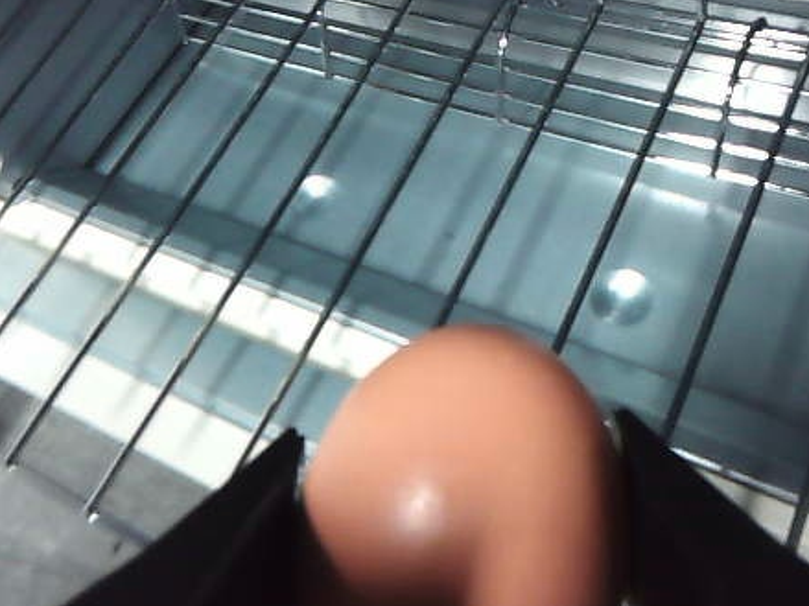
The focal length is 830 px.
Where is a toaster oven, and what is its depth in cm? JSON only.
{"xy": [236, 107], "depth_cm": 30.2}
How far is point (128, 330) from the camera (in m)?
0.257
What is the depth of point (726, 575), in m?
0.079
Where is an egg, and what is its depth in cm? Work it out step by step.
Position in the image: (461, 555)
Edge pixels: (304, 509), (616, 509)
Apparent size = 616 - 304 = 312 px
Real size ≈ 3.8 cm
Depth = focal length · real size / apparent size = 830 · 3.8 / 312 = 10.1 cm
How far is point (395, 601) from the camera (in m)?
0.096
